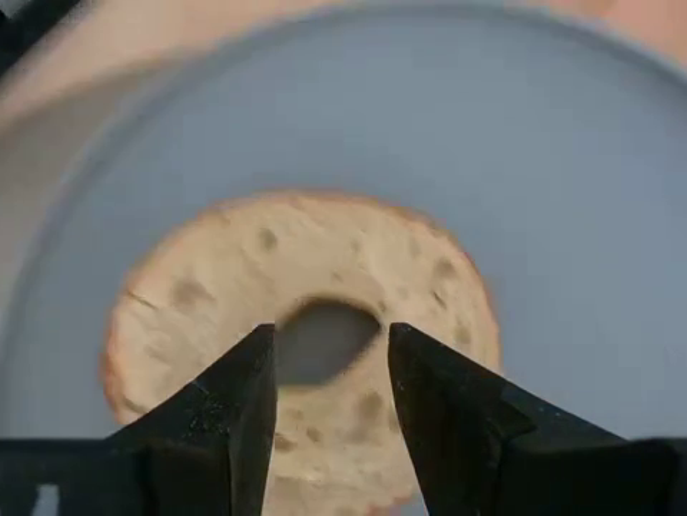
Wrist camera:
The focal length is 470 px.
Depth reading at the spot at (321, 251)?
A) 13.6 cm B) 25.5 cm C) 89.2 cm D) 47.7 cm
A

how far away is the spot at (531, 275) from the camera in this shot
A) 15.1 cm B) 7.0 cm
A

How far into the scene is the spot at (235, 159), counting from the camera?
A) 75.1 cm B) 14.2 cm C) 24.7 cm D) 43.1 cm
B

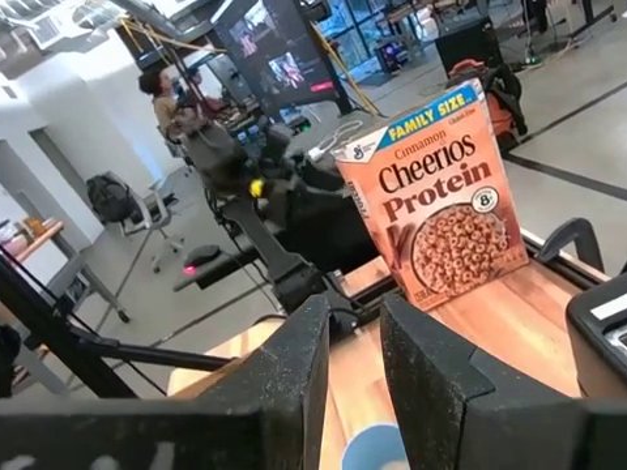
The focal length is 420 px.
Depth reading at the spot at (3, 157)?
A) 114.4 cm B) 228.9 cm C) 458.1 cm D) 57.1 cm
C

how far away is the spot at (447, 324) from the camera in this shot
A) 24.5 cm B) 65.5 cm C) 40.1 cm D) 107.1 cm
B

How far into the scene is the spot at (563, 58), counting from the camera?
A) 208.3 cm B) 389.4 cm C) 111.4 cm
B

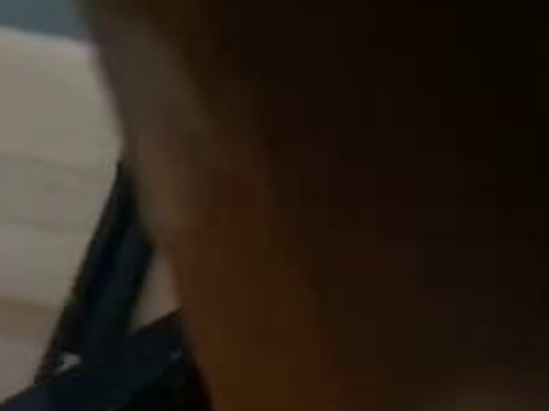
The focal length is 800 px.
Depth reading at the spot at (160, 309)?
A) 31.9 cm B) 19.7 cm
A

how far away is the spot at (126, 228) from the camera in this shot
A) 32.9 cm B) 97.4 cm C) 56.6 cm
A

How far into the scene is the spot at (8, 59), counting from the camera?
A) 39.2 cm B) 77.8 cm
A

